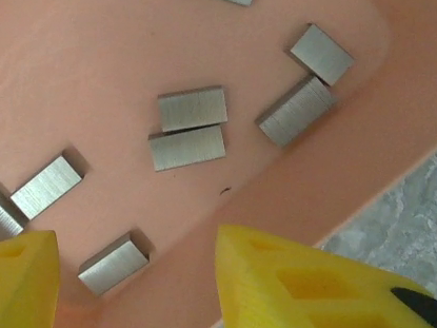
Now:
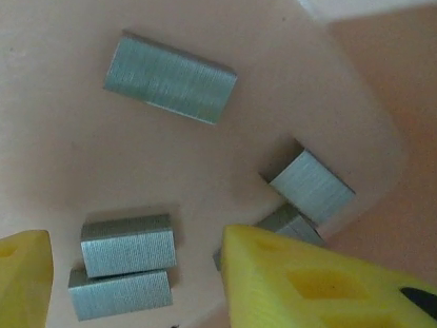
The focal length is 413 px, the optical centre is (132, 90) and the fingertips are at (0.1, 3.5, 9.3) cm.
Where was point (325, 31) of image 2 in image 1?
out of view
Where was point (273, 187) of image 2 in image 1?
[293, 53]
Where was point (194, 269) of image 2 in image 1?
[240, 137]
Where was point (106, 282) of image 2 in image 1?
[176, 135]
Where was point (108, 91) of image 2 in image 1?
out of view
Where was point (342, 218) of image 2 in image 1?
[349, 85]
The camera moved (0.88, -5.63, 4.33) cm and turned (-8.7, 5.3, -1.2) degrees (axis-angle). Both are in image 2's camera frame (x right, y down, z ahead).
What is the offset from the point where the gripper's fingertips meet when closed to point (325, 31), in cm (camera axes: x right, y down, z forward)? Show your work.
Match in image 1: out of view, so can't triangulate
Depth ≈ 9.2 cm
Right of the camera = (x − centre x) × depth / focal length = (325 − 132) × 9.2 / 413 = 4.3 cm
Down from the camera = (y − centre y) × depth / focal length = (31 − 90) × 9.2 / 413 = -1.3 cm
From the fingertips = (right, down, depth) − fingertips = (4.3, -1.3, 9.2) − (0.1, 3.5, 9.3) = (4.2, -4.8, -0.1) cm
If I closed now, would that point be between the fingertips? no
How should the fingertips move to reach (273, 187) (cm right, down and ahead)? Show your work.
Match in image 1: (293, 53)
Lens distortion: small
Without the rotation = (293, 53) rotated by (8.7, -5.3, 1.2) degrees = (255, -6)
Parallax in y = -6 − 187 = -193 px
Pixels from centre = -6 − 90 = -96 px
Depth = (focal length × move down − pixels from centre × move ahead) / parallax = (413 × (-5.63) − (-96) × 4.33) / (-193) = (-2325.19 − (-415.68)) / (-193) = -1909.51 / (-193) = 9.9 cm
Right of the camera = (x − centre x) × depth / focal length = (273 − 132) × 9.9 / 413 = 3.4 cm
Down from the camera = (y − centre y) × depth / focal length = (187 − 90) × 9.9 / 413 = 2.3 cm
From the fingertips = (right, down, depth) − fingertips = (3.4, 2.3, 9.9) − (0.1, 3.5, 9.3) = (3.3, -1.2, 0.6) cm
If I closed now, would that point be between the fingertips? maybe
